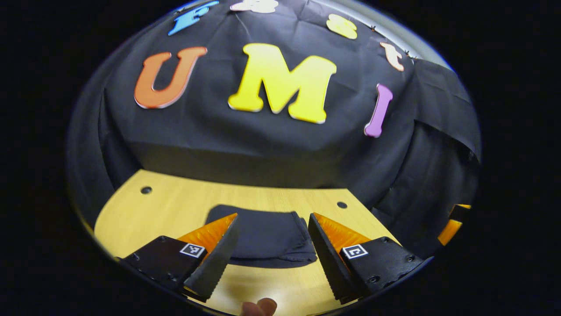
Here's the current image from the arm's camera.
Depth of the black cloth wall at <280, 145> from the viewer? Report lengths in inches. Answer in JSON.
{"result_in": 16.6}
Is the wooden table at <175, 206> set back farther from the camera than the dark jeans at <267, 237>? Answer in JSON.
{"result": true}
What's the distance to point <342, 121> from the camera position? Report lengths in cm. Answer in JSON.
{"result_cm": 40.3}
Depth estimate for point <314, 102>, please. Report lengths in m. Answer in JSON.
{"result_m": 0.365}
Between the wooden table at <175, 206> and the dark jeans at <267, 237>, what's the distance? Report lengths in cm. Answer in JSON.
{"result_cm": 35.0}
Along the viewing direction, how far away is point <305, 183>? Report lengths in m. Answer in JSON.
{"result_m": 0.543}
